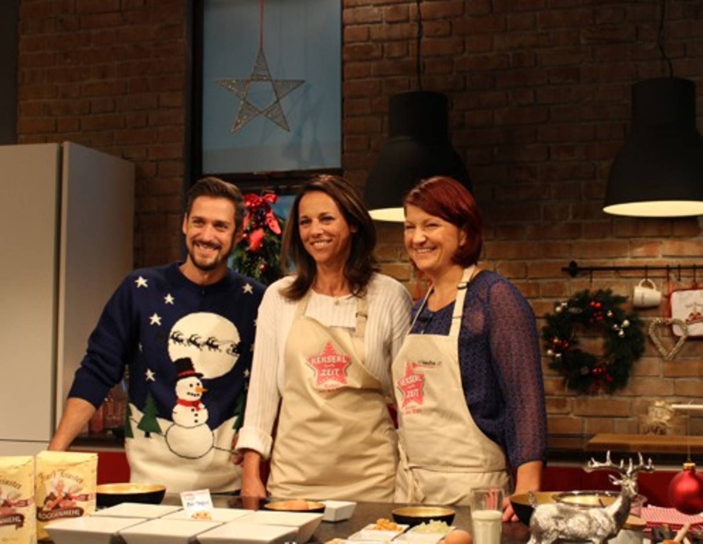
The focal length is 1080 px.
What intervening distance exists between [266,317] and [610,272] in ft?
7.78

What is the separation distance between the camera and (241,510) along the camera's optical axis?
2.11 m

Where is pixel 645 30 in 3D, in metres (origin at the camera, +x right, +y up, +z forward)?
(1.33, 1.09, 4.86)

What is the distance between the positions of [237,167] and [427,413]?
3210mm

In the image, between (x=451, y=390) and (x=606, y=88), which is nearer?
(x=451, y=390)

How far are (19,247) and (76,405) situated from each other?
2095 millimetres

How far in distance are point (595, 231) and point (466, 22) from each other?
46.0 inches

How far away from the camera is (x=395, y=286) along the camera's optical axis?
290 centimetres

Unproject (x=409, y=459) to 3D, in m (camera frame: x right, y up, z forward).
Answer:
(0.14, -0.46, 2.62)

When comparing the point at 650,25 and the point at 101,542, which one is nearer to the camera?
the point at 101,542

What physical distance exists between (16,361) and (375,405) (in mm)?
2620

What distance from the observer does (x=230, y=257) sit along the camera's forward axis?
5.38 m

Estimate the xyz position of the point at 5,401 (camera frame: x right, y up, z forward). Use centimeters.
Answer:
(-157, -59, 488)

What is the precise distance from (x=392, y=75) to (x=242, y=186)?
0.98 meters

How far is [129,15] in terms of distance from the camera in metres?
5.59

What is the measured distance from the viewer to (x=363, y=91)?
5219 millimetres

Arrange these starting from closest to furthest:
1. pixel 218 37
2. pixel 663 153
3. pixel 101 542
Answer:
1. pixel 101 542
2. pixel 663 153
3. pixel 218 37

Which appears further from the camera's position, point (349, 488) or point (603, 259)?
point (603, 259)

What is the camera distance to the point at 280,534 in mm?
1849

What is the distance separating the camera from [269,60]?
218 inches

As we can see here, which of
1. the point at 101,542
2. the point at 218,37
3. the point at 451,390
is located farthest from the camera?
the point at 218,37

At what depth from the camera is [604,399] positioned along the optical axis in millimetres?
4789

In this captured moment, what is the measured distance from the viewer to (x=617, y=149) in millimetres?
4848
